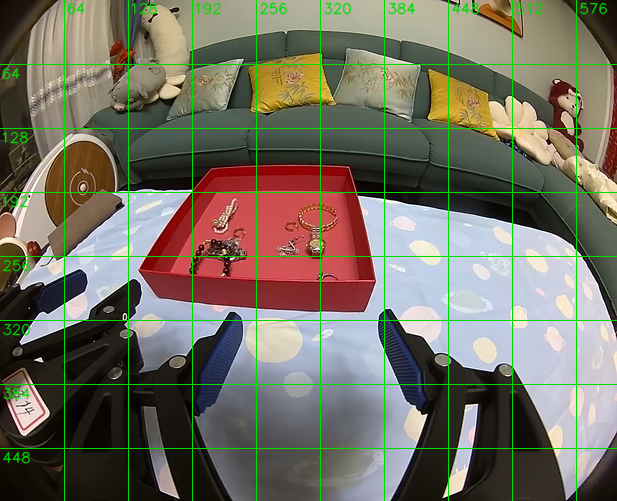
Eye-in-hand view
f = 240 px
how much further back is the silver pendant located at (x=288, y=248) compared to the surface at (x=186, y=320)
about 0.075 m
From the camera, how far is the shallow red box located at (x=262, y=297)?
about 0.221 m
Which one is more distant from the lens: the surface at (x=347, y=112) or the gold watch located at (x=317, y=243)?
the surface at (x=347, y=112)
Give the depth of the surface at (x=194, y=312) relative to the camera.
about 0.229 m
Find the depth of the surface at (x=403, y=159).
about 0.794 m
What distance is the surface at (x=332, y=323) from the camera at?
about 0.224 m
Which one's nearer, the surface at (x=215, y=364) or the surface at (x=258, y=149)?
the surface at (x=215, y=364)
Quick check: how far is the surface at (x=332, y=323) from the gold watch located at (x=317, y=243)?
about 0.103 m
